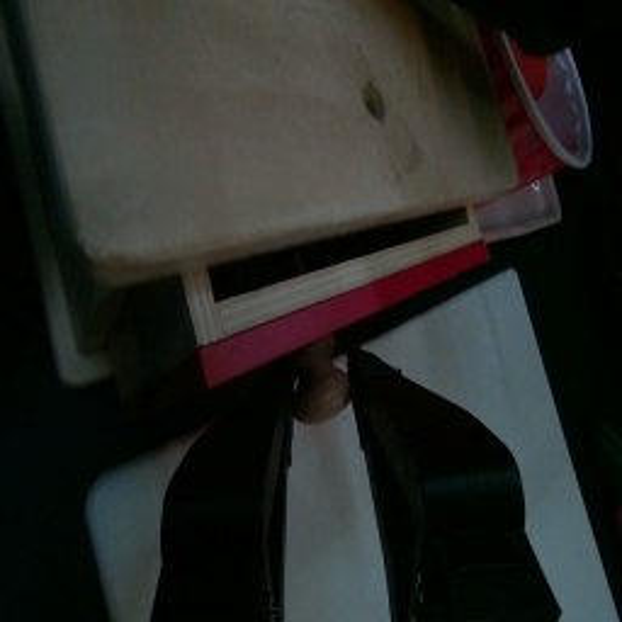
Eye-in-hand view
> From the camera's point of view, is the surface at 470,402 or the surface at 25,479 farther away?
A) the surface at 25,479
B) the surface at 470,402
B
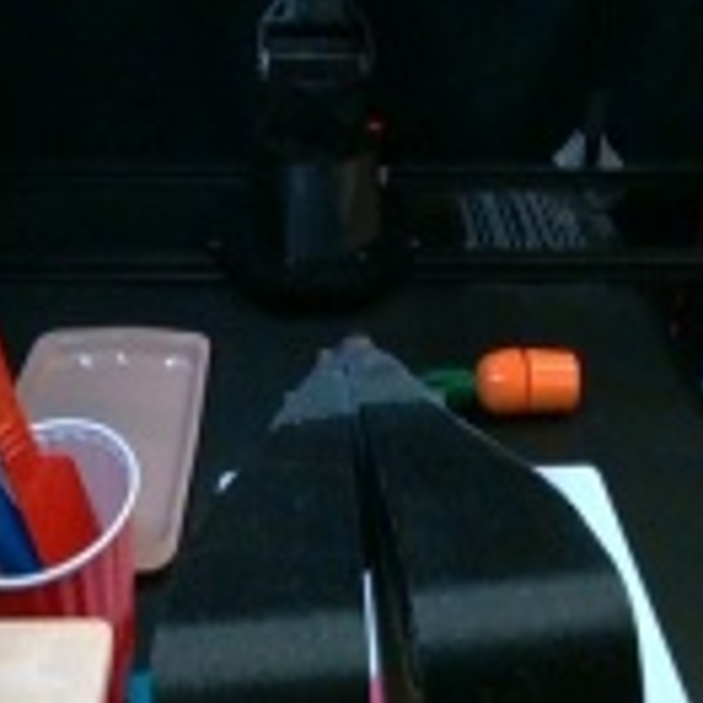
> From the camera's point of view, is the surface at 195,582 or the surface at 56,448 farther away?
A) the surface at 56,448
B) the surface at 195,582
A
